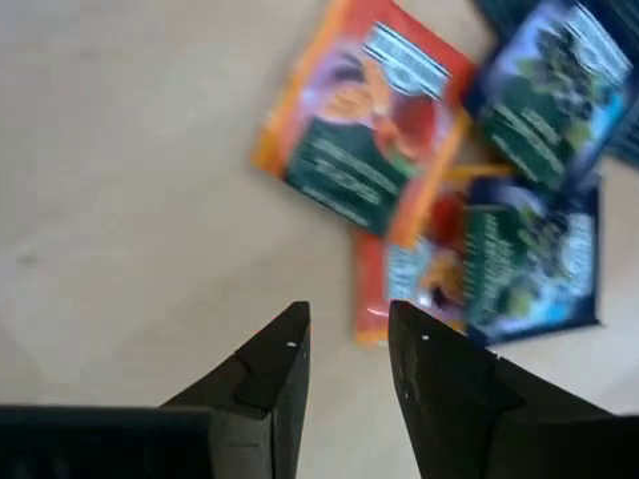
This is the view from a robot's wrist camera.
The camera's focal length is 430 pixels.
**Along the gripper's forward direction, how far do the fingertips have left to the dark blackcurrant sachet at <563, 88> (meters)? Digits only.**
0.076

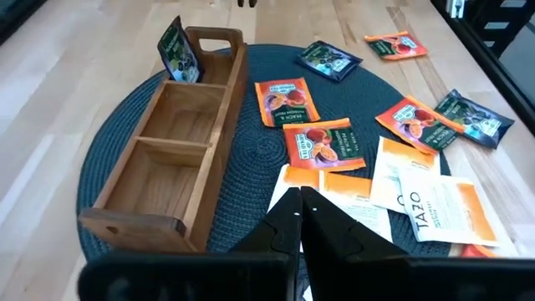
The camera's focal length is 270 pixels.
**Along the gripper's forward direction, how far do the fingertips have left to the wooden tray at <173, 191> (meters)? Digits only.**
0.126

